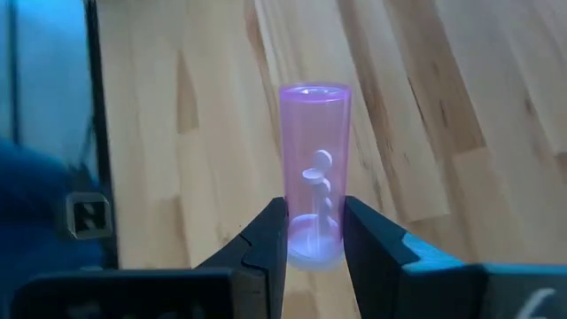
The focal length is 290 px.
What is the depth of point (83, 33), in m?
0.409
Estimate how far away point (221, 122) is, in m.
0.323
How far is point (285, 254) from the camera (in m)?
0.091
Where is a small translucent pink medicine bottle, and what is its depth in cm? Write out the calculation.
Pixel: (314, 102)
Endpoints: (284, 176), (345, 176)
Apparent size = 345 - 284 = 61 px
Physical size ~ 2.1 cm
Distance = focal length * physical size / apparent size = 290 * 2.1 / 61 = 10.0 cm
